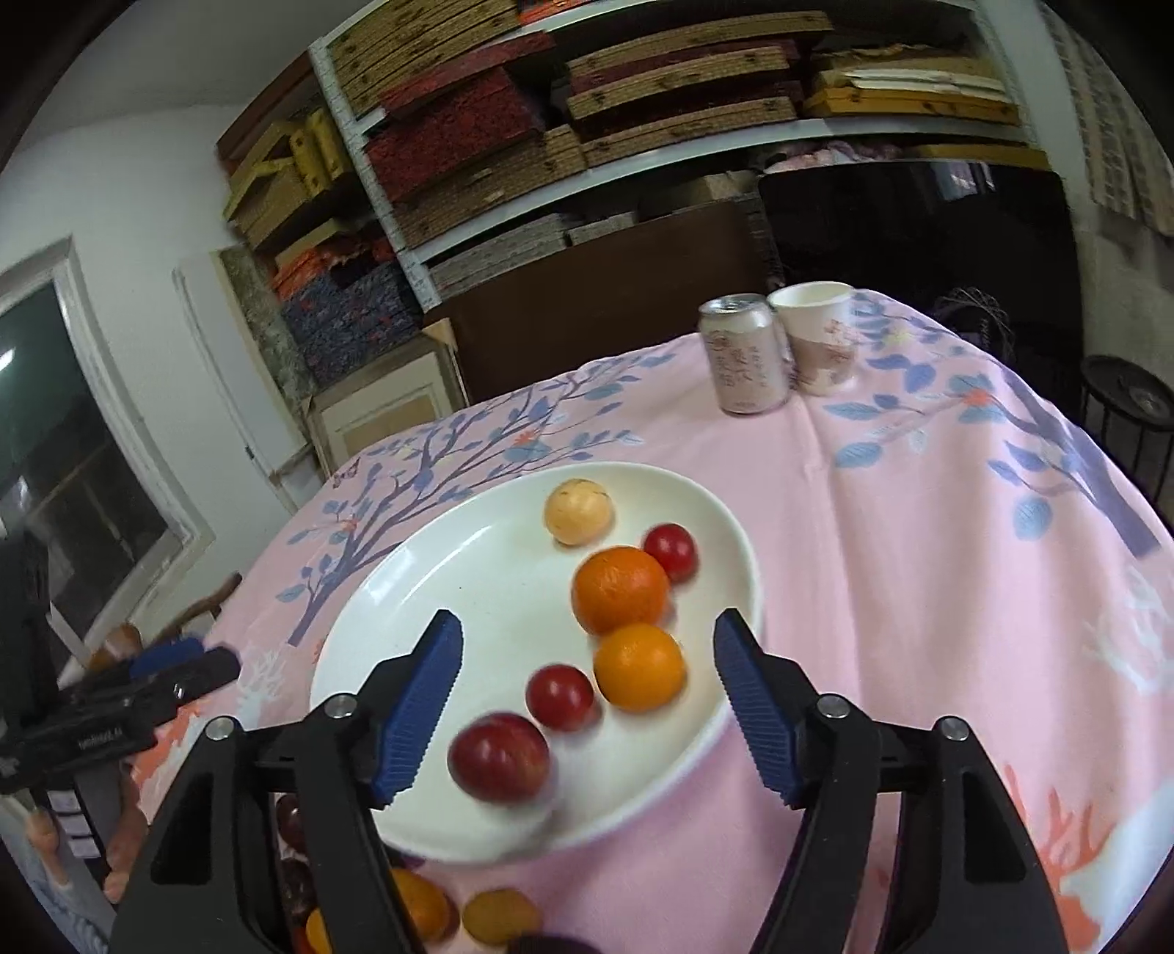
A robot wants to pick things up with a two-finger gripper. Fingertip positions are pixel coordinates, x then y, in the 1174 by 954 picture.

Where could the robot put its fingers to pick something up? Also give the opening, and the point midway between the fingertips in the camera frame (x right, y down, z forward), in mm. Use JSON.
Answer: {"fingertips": [[462, 801], [569, 743]], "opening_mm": 54, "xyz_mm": [-31, 113, 162]}

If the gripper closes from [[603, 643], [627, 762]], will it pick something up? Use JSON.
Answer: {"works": true}

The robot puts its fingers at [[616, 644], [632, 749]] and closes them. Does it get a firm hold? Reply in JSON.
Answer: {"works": true}

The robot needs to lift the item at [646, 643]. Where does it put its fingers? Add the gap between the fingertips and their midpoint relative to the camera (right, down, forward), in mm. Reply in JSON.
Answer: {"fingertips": [[588, 669], [597, 747]], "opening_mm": 42, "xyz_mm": [1, 88, 181]}

